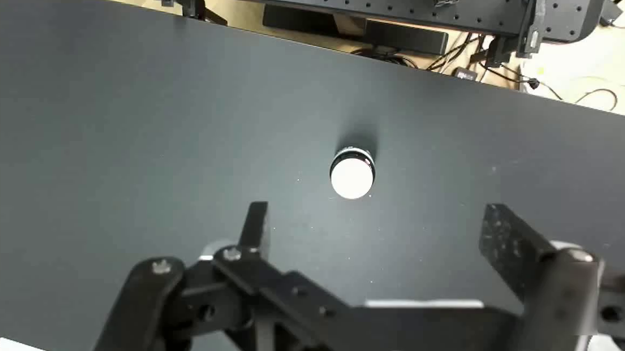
The dark table at pixel <146, 112> appears at a camera distance of 65.8 centimeters.
distance from the surface at <582, 11> to the dark table at pixel <146, 112> is roughly 66.2 centimeters
Relative to the camera, the bottle at pixel <352, 178> sits at a depth of 52.8 centimeters.
